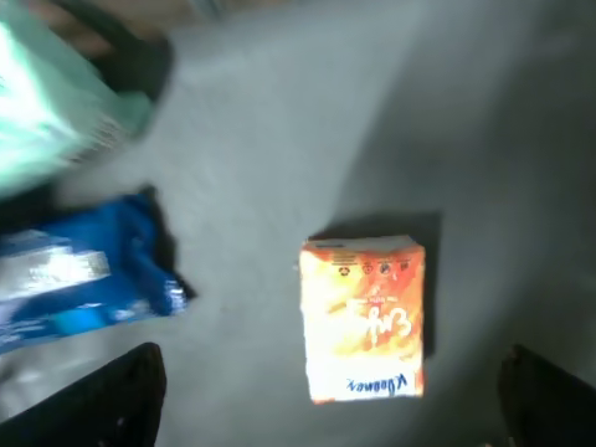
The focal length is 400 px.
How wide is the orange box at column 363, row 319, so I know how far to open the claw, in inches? About 2 inches
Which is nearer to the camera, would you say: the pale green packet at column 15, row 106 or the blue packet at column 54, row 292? The pale green packet
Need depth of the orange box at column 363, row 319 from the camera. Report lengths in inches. About 7 inches
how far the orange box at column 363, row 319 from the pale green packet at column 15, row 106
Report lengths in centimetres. About 15 centimetres
